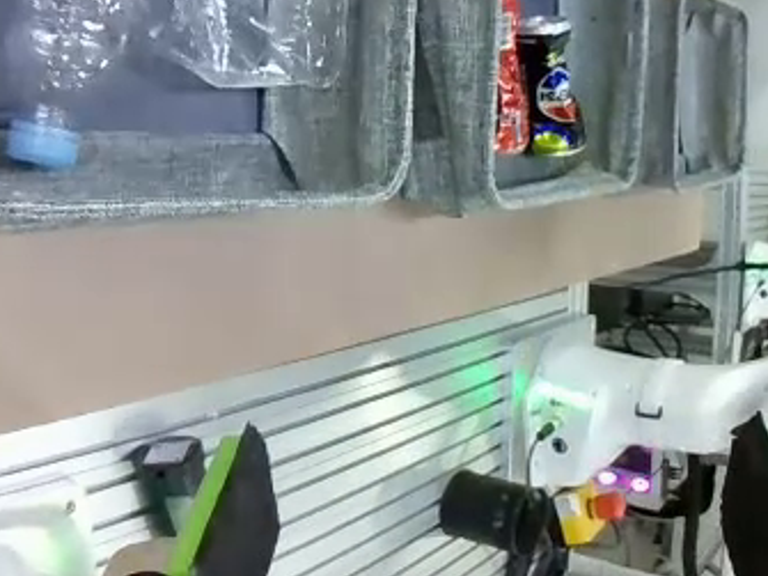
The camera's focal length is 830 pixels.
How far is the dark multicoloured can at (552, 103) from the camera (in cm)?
69.4
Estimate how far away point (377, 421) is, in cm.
81.5
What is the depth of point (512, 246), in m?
0.720
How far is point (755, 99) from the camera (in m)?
3.565
